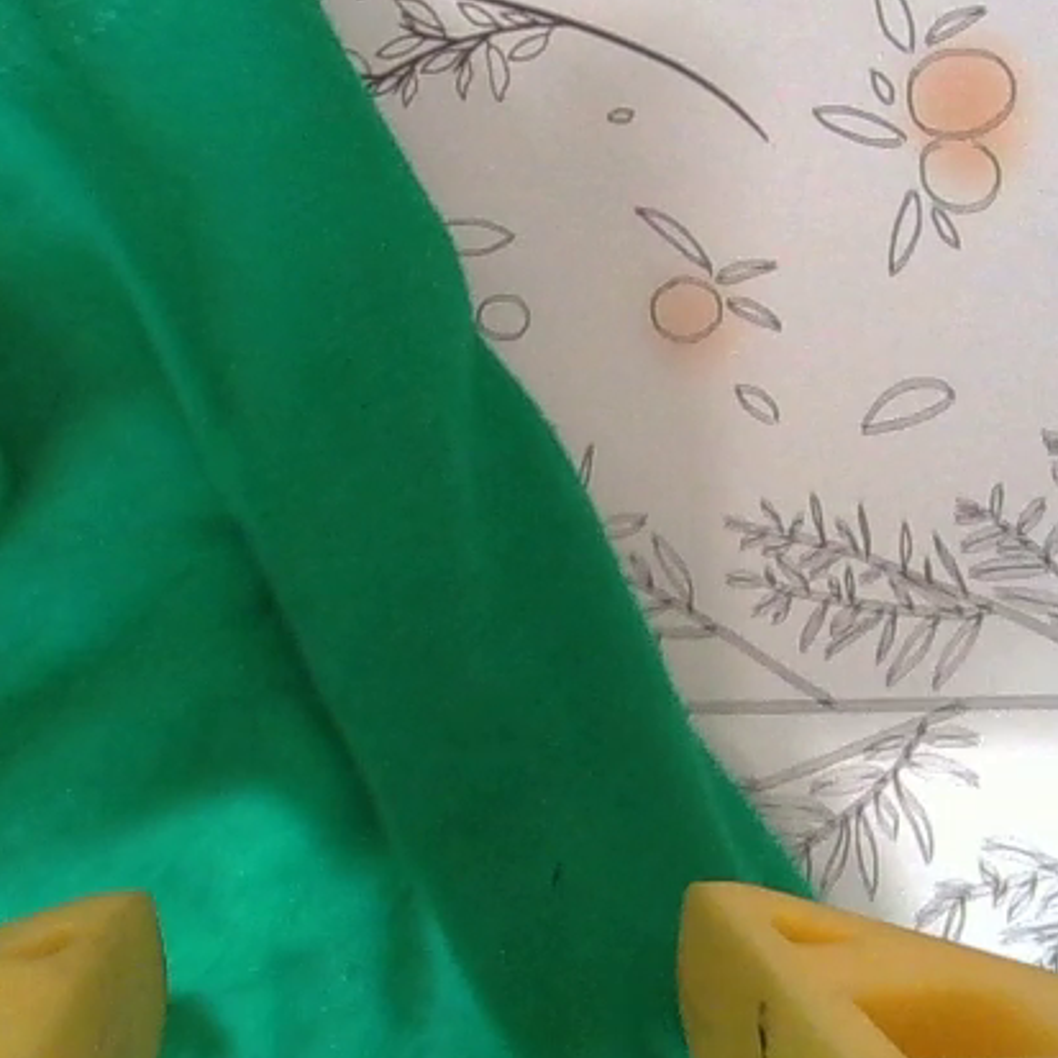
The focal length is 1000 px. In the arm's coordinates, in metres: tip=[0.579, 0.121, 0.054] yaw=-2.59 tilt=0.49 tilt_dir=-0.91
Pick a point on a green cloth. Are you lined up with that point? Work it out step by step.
Green cloth: pixel (80, 516)
Where the gripper would land: (431, 870)
Gap right in the image: about -0.041 m
Gap up in the image: about 0.043 m
Image right, in the arm's axes = (cos(yaw), sin(yaw)) = (cos(-2.59), sin(-2.59)) = (-0.852, -0.524)
Image up, in the arm's axes = (-sin(yaw), cos(yaw)) = (0.524, -0.852)
Move = gap right * image right + gap up * image up = -0.041 * (-0.852, -0.524) + 0.043 * (0.524, -0.852) = (0.057, -0.015) m
New position = tip + move = (0.579, 0.121) + (0.057, -0.015) = (0.636, 0.106) m
Distance to move = sqrt(0.057^2 + (-0.015)^2) = 0.059 m
Lined up (within 0.02 m)? 0.059 >= 0.02, so no
